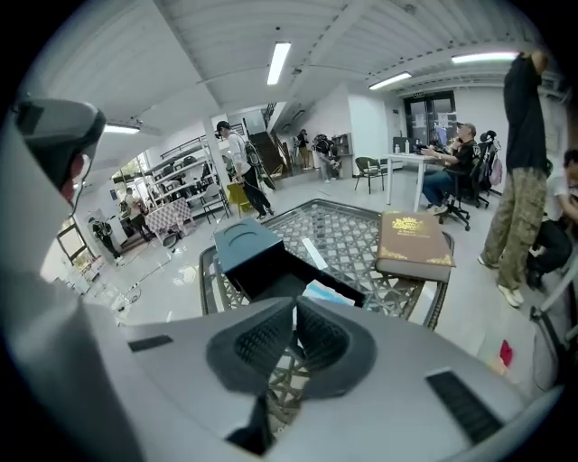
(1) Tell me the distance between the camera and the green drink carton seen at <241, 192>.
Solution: I can't find the green drink carton in this picture.
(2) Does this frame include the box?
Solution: yes
